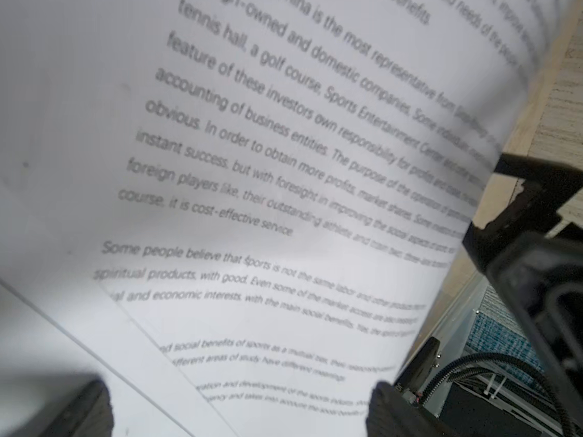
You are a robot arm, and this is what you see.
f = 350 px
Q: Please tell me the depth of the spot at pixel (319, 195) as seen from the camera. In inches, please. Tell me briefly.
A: The estimated depth of the spot at pixel (319, 195) from the camera is 4.0 in.
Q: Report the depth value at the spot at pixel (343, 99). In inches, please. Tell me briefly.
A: The camera is separated from the spot at pixel (343, 99) by 3.6 in.
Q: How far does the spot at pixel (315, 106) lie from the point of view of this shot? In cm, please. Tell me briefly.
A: The estimated depth of the spot at pixel (315, 106) from the camera is 8.6 cm.
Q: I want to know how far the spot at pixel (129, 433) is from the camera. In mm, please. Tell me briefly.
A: The spot at pixel (129, 433) is at a depth of 90 mm.
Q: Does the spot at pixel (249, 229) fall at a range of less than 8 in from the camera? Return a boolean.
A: true
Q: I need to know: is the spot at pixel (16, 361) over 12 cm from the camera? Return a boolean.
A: false
